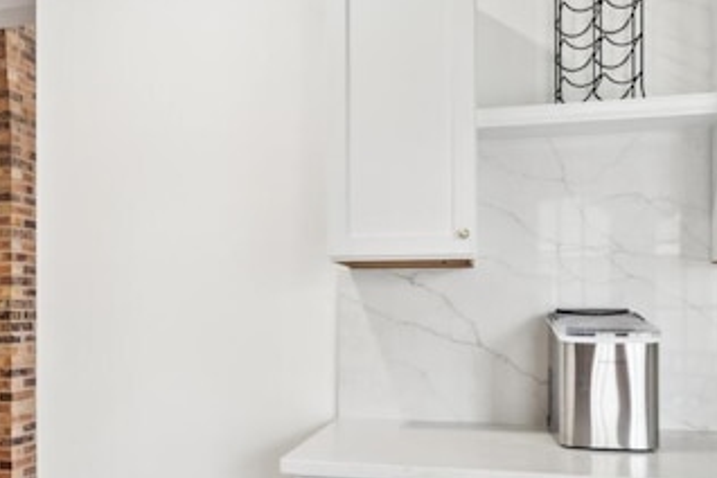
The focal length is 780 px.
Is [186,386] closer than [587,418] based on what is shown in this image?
No

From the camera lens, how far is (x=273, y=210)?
2433 mm

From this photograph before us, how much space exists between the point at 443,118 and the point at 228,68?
83 cm

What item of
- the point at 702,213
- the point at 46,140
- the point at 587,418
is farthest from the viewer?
the point at 46,140

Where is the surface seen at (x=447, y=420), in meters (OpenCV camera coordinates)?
(0.26, 0.53, 2.26)

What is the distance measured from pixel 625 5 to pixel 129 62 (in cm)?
152

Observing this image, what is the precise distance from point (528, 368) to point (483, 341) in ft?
0.48

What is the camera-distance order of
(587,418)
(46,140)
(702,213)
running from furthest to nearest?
(46,140), (702,213), (587,418)

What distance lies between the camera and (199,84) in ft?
8.28

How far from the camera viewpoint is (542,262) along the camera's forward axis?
227cm

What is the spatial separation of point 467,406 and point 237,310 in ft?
2.51

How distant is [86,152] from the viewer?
260cm

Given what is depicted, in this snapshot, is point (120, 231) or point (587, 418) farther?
point (120, 231)

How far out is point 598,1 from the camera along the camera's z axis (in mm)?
2302

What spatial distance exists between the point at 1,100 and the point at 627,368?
4.07 m

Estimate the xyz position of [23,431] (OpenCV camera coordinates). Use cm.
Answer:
(-202, 116, 451)

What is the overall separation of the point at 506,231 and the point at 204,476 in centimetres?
120

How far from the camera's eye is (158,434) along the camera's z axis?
8.02 feet

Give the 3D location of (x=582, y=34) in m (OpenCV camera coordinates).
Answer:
(0.63, -0.57, 2.32)

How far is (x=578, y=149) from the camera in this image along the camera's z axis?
227 centimetres

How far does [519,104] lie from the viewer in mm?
2333

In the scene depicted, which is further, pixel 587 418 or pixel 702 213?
pixel 702 213

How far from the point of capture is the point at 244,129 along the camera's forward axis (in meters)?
2.48
